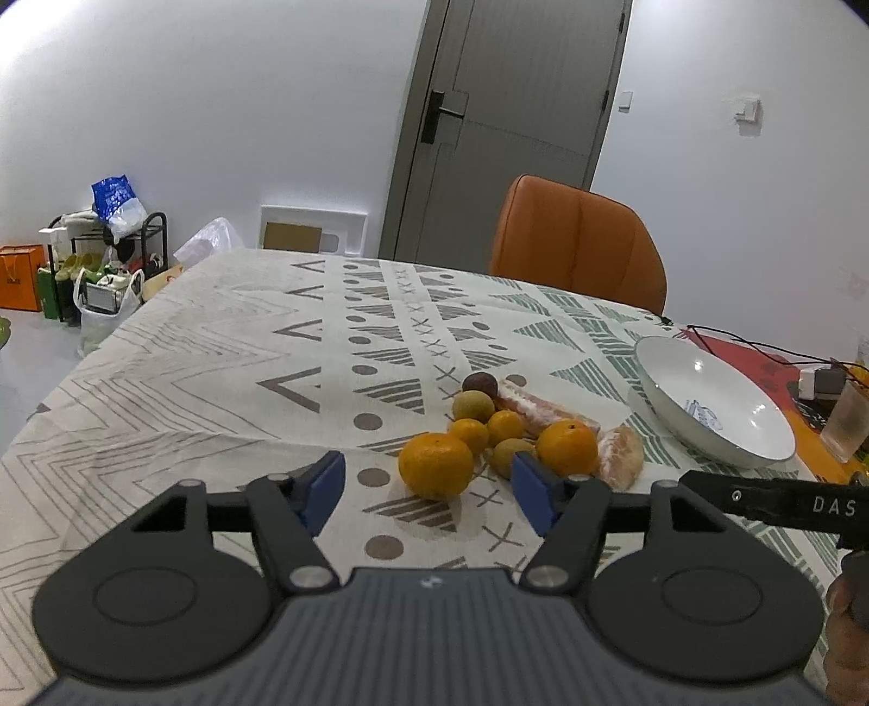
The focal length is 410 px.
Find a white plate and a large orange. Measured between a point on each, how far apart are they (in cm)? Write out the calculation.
White plate: at (707, 403), depth ≈ 36.9 cm
Large orange: at (435, 464), depth ≈ 20.3 cm
Gap in the image plane ≈ 30.0 cm
Depth gap = 36.9 - 20.3 = 16.6 cm
Distance = √(gap in the image plane² + depth gap²) = √(30.0² + 16.6²) = 34.3 cm
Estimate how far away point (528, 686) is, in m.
0.037
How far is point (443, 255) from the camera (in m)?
1.749
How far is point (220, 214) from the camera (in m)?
1.487
